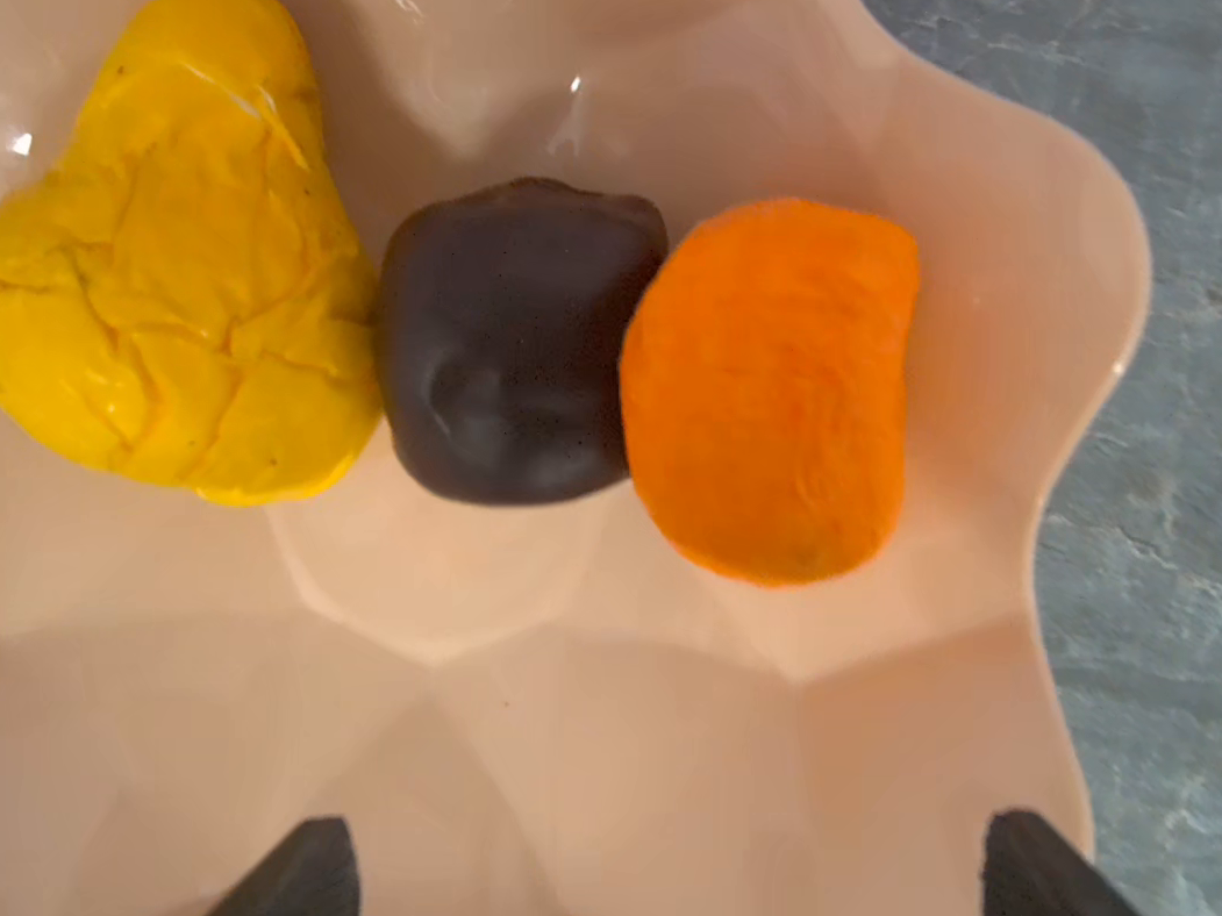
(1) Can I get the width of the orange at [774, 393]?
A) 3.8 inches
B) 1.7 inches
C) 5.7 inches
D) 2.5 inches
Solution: B
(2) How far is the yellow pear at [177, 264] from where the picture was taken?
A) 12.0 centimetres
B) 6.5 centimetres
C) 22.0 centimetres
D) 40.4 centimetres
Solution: A
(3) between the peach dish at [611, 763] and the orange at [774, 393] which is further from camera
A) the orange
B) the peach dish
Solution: B
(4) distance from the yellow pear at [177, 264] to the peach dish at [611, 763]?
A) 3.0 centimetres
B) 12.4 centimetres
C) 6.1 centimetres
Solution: B
